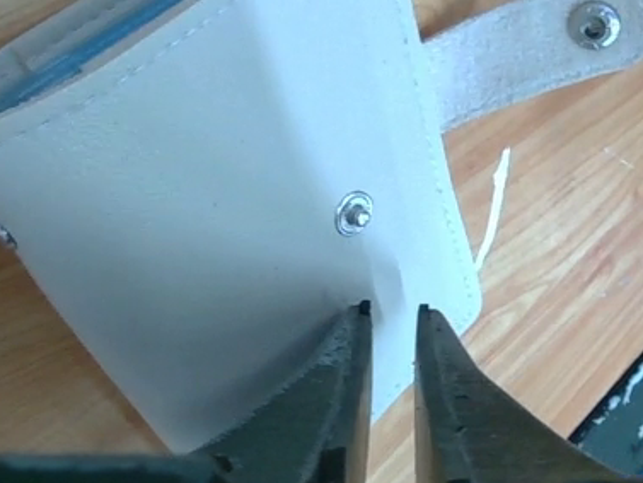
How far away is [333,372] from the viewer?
4.15 inches

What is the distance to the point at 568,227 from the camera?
0.214 m

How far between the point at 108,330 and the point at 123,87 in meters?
0.037

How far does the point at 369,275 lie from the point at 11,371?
0.210ft

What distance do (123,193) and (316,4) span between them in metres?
0.041

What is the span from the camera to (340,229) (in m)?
0.135

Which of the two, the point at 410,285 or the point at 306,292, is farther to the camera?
the point at 410,285

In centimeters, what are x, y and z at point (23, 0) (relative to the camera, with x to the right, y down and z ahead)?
(-4.1, -3.3, 10.6)

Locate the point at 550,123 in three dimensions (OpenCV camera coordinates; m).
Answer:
(0.061, -0.032, 0.192)

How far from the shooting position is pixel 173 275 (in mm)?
116

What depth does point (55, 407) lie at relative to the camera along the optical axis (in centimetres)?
12.9

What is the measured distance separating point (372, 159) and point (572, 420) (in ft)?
0.537

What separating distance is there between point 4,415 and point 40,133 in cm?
5.2

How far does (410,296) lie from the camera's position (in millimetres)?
156

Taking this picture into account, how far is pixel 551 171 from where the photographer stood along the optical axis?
0.652ft

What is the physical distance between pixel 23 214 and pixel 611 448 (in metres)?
0.256

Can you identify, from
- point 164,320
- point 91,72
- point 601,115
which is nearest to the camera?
point 91,72

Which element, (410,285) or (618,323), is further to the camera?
(618,323)

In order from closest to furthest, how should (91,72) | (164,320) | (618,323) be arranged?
(91,72) → (164,320) → (618,323)

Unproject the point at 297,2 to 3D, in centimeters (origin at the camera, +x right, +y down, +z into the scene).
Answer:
(-0.3, -3.6, 11.2)

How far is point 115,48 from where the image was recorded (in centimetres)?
9.8

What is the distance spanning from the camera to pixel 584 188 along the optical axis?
212mm

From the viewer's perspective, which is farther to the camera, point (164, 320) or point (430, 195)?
point (430, 195)
